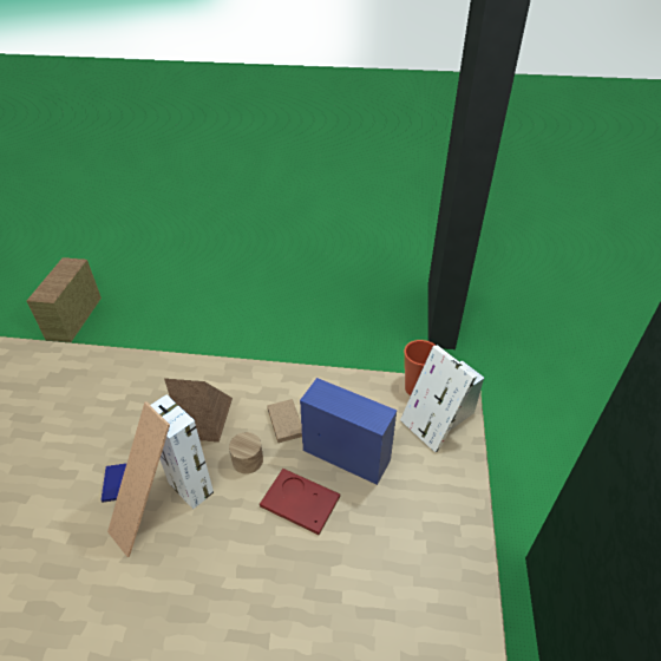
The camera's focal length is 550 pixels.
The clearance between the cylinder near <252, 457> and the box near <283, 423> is 35 millimetres.
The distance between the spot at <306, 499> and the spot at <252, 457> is 114 millimetres.
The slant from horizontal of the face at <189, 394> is 90 deg.
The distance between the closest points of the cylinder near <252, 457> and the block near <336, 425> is 71 millimetres.
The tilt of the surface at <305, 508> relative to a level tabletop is 0 deg.
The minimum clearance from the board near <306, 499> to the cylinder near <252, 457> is 39 millimetres.
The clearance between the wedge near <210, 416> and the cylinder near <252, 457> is 41 millimetres.
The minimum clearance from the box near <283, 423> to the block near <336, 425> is 13 millimetres.
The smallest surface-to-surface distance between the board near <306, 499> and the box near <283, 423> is 58 millimetres.
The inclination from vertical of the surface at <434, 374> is 21 deg.
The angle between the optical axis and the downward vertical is 47 deg.
